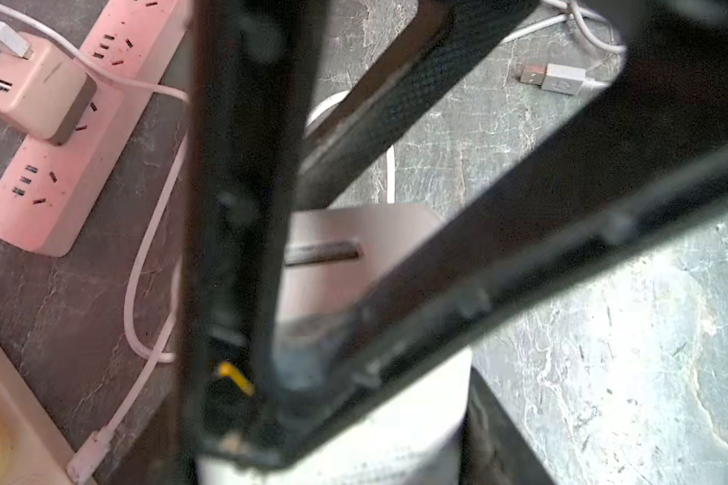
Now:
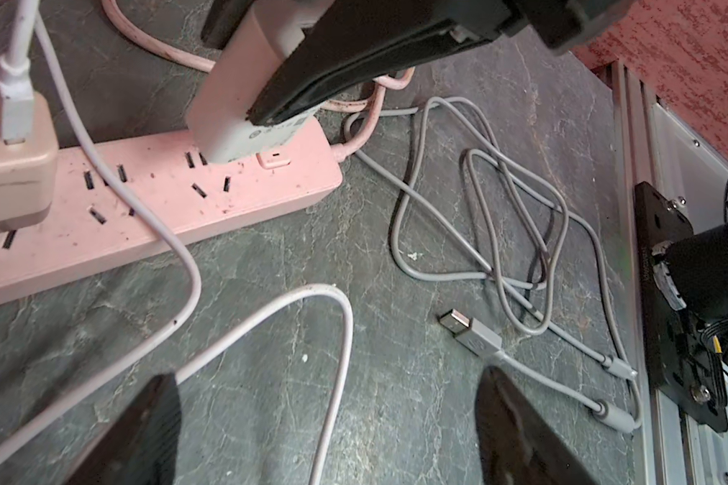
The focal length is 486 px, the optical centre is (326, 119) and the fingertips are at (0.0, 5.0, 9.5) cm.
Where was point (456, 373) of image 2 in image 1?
[548, 117]
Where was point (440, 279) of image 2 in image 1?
[514, 40]
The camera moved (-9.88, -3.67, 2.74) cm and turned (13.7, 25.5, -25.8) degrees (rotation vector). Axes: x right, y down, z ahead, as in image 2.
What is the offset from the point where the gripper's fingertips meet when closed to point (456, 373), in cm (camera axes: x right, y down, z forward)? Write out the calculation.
Same point in image 1: (548, 117)
Lens distortion: small
Without the rotation = (548, 117) rotated by (-13.7, -25.5, 25.8) degrees = (282, 275)
Disparity in x = 282 - 456 = -174 px
Pixels from centre = 282 - 326 = -44 px
Depth = (focal length * move right - pixels from centre * move ahead) / disparity = (486 * (-9.88) - (-44) * 2.74) / (-174) = (-4801.68 - (-120.56)) / (-174) = -4681.12 / (-174) = 26.9 cm
Right of the camera ≈ 7.2 cm
Down from the camera ≈ 13.2 cm
From the fingertips = (right, down, depth) - fingertips = (7.2, 13.2, 26.9) - (0.0, 5.0, 9.5) = (7.2, 8.2, 17.4) cm
Would closing now pinch that exact spot? no
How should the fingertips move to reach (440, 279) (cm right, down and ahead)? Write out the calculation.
Same point in image 1: (514, 40)
Lens distortion: small
Without the rotation = (514, 40) rotated by (-13.7, -25.5, 25.8) degrees = (284, 193)
Disparity in x = 284 - 440 = -156 px
Pixels from centre = 284 - 326 = -42 px
Depth = (focal length * move right - pixels from centre * move ahead) / disparity = (486 * (-9.88) - (-42) * 2.74) / (-156) = (-4801.68 - (-115.08)) / (-156) = -4686.6 / (-156) = 30.0 cm
Right of the camera ≈ 7.1 cm
Down from the camera ≈ 9.3 cm
From the fingertips = (right, down, depth) - fingertips = (7.1, 9.3, 30.0) - (0.0, 5.0, 9.5) = (7.1, 4.3, 20.5) cm
Would closing now pinch that exact spot? no
